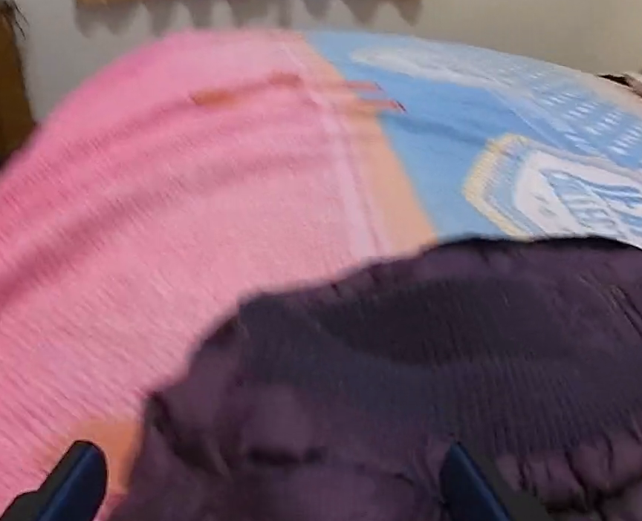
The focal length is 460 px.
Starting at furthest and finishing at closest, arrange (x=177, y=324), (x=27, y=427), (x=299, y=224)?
(x=299, y=224)
(x=177, y=324)
(x=27, y=427)

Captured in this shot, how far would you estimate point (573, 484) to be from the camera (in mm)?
128

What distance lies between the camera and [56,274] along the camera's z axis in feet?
0.79

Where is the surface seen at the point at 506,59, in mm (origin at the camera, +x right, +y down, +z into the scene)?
(507, -550, 1074)

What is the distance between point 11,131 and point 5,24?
498 mm

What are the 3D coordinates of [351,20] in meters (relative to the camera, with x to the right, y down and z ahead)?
(0.162, -1.076, 1.832)

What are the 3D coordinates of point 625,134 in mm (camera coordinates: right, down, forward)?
(552, -242, 666)

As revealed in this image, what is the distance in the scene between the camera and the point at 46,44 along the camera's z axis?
1637mm

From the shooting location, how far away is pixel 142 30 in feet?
5.63

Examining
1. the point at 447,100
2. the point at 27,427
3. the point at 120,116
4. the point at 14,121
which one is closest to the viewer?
the point at 27,427

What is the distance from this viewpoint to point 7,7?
4.502 ft

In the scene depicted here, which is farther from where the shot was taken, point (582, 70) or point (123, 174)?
point (582, 70)

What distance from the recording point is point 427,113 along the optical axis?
54.7 centimetres

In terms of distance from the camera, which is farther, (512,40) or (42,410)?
(512,40)

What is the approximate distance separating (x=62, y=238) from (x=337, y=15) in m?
1.91

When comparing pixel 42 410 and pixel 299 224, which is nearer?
pixel 42 410

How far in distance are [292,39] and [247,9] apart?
101.3 cm

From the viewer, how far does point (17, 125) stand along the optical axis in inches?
64.31

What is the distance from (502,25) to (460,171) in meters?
1.93

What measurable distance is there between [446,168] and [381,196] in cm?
10.5

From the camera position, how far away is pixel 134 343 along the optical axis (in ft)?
0.69

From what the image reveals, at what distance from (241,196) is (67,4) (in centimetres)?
194.6

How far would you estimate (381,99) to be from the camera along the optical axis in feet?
1.89
